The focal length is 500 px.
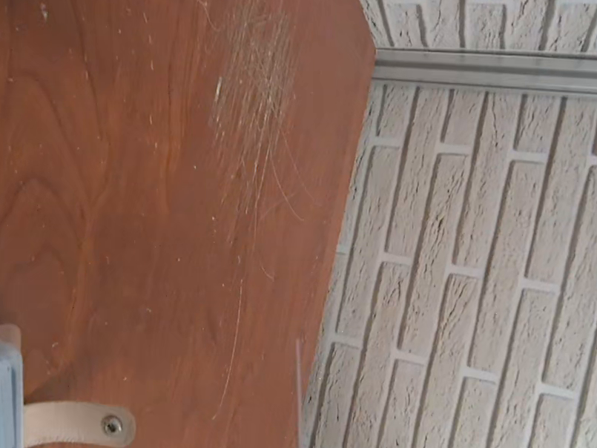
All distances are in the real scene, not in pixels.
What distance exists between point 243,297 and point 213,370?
6.7 centimetres

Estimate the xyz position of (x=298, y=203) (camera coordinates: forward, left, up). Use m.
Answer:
(0.531, 0.000, 0.016)

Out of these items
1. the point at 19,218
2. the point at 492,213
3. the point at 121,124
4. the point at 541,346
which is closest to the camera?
the point at 19,218

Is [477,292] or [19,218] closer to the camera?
[19,218]

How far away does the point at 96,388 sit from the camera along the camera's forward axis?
0.282 meters

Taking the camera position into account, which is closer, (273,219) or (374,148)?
(273,219)

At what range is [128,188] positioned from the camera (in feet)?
0.952

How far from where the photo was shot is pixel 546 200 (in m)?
0.647

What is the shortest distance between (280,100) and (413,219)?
315 mm

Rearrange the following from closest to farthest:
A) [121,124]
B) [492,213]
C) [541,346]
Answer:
[121,124] < [541,346] < [492,213]

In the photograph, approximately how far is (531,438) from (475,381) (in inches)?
3.66

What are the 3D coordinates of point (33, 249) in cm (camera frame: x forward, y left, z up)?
(23.4, 12.4, -1.3)

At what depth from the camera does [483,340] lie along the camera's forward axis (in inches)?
25.07

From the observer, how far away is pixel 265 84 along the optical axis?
0.424 metres

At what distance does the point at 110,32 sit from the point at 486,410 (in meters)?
0.580

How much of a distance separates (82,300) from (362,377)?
1.611 feet

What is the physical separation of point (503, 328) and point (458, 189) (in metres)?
0.184

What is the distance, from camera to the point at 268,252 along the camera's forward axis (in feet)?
1.572

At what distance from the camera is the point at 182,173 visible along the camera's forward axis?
1.101 feet

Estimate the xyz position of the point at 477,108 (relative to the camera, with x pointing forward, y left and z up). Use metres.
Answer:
(0.699, -0.239, 0.137)

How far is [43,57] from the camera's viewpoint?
9.15 inches

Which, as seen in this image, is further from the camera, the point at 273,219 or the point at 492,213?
the point at 492,213

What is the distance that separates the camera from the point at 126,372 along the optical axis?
30.5 centimetres
